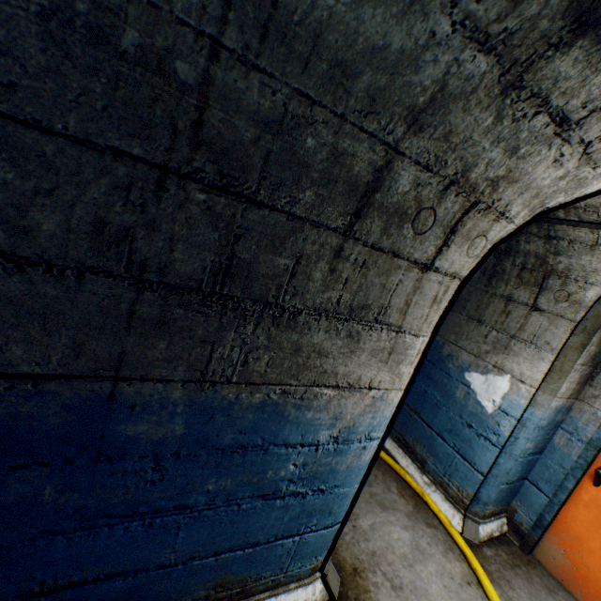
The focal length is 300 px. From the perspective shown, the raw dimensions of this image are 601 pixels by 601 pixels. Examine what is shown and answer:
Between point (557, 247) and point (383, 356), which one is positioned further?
point (557, 247)

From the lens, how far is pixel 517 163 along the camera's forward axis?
1137 millimetres

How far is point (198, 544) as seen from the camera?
1.42 m

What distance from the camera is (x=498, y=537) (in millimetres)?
3061

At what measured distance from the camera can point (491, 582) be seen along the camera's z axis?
2.56 meters

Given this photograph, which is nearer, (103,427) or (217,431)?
(103,427)

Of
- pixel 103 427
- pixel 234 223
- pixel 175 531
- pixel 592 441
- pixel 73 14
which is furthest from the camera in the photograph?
pixel 592 441

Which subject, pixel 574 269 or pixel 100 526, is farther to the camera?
pixel 574 269

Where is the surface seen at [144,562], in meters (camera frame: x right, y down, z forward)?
(-0.68, 1.14, 1.31)

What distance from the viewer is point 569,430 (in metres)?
2.88

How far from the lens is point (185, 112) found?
766mm

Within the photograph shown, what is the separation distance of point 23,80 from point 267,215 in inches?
24.4

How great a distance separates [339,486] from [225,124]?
185cm

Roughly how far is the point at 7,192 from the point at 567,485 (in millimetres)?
4282

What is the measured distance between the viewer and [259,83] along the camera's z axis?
2.54 ft

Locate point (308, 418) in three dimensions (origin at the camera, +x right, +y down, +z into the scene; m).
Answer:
(0.04, 0.56, 1.42)

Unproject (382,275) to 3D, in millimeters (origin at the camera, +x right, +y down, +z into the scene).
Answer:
(352, -107, 1288)

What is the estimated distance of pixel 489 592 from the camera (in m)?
2.41

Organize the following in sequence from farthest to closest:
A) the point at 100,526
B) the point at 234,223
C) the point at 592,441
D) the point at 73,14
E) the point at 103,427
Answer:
the point at 592,441
the point at 100,526
the point at 103,427
the point at 234,223
the point at 73,14

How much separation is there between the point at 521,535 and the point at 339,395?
3222 millimetres

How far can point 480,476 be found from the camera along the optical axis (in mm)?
2932

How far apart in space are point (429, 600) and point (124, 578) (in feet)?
7.30

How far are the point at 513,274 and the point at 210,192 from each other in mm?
3113
